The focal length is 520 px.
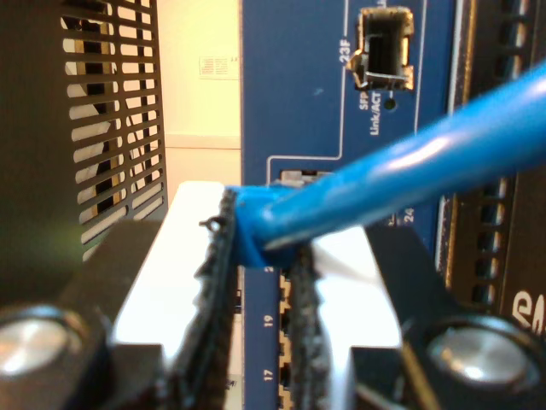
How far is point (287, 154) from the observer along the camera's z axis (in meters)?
0.115

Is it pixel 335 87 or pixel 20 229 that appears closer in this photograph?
pixel 335 87

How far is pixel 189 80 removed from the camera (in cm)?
299.5

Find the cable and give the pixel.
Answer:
(402, 166)

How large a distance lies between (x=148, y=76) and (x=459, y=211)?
42.9 cm

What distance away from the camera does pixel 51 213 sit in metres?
0.327

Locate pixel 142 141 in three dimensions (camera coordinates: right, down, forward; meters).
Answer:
(-0.124, -0.056, 0.474)

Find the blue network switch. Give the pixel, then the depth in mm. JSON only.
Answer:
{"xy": [307, 95], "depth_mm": 111}

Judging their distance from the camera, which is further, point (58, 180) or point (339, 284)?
point (58, 180)

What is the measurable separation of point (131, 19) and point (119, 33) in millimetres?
34

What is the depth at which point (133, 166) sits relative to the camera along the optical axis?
0.452 m

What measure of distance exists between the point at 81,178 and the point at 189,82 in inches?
108.30

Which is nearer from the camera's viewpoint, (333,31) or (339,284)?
(339,284)

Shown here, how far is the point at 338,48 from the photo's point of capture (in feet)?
0.353

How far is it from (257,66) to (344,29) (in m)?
0.019

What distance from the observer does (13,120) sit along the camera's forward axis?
0.284 metres

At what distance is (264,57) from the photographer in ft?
0.361

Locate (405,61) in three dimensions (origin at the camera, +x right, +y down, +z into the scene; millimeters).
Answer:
(26, -29, 106)

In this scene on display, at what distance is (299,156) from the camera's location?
0.115 meters
